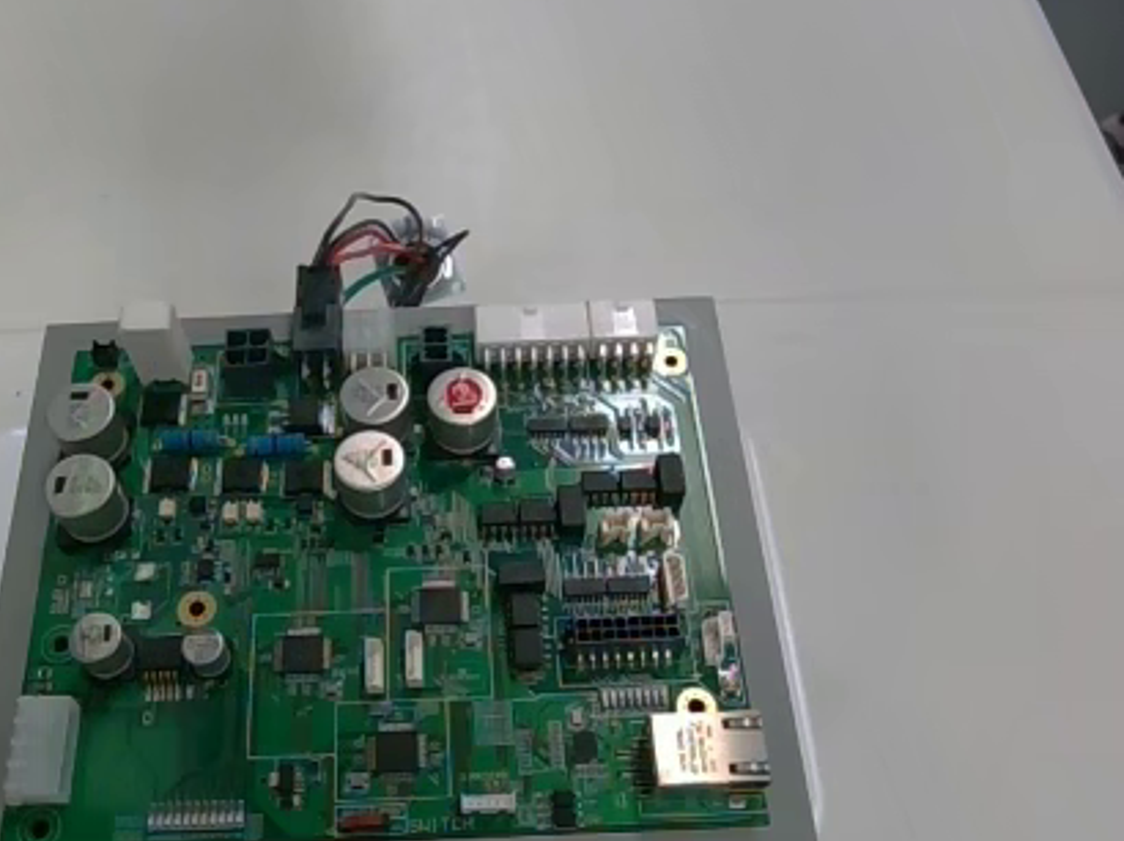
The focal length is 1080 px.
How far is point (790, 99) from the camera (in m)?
0.56
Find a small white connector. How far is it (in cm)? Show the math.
Location: (42, 741)
Opposite edges: (35, 804), (49, 696)
Size in the image = √((49 - 35)² + (804 - 696)²) = 109 px
Real size ≈ 2.5 cm
Depth = focal length × real size / size in the image = 1080 × 2.5 / 109 = 24.8 cm
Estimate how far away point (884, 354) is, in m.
0.48
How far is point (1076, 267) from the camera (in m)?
0.50
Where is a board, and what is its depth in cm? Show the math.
Location: (541, 656)
Opposite edges: (40, 596), (725, 576)
Size in the image = √((725 - 40)² + (596 - 576)²) = 685 px
Real size ≈ 16.9 cm
Depth = focal length × real size / size in the image = 1080 × 16.9 / 685 = 26.6 cm
